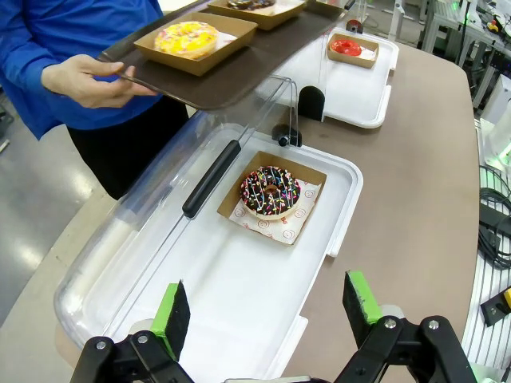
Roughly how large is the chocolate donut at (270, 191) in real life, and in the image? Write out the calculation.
Physical size ~ 8.9 cm
Opposite edges: (246, 207), (294, 179)
Size in pixels = sqrt((294 - 246)**2 + (207 - 179)**2) = 56 px
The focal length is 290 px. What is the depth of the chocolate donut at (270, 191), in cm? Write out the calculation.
Distance from the camera = focal length * physical size / size in pixels = 290 * 8.9 / 56 = 46.1 cm
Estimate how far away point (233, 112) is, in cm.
35.7
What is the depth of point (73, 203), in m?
1.61
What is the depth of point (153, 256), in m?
0.24
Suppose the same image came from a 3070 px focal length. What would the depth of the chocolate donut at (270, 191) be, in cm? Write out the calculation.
Distance from the camera = focal length * physical size / size in pixels = 3070 * 8.9 / 56 = 487.9 cm
